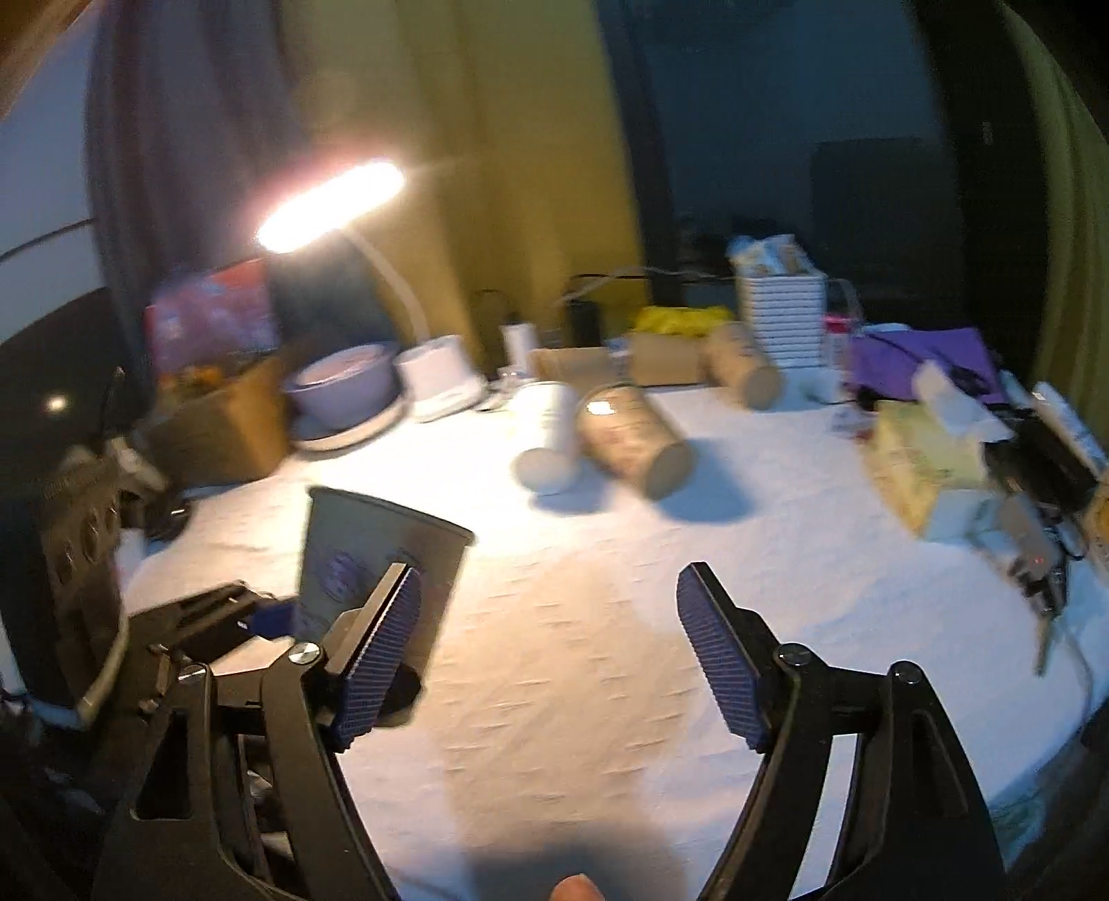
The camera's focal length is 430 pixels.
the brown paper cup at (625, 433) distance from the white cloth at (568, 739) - 21.3 cm
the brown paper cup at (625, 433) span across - 5.9 cm
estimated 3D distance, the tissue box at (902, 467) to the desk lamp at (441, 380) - 52.5 cm
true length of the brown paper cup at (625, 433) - 10.3 cm
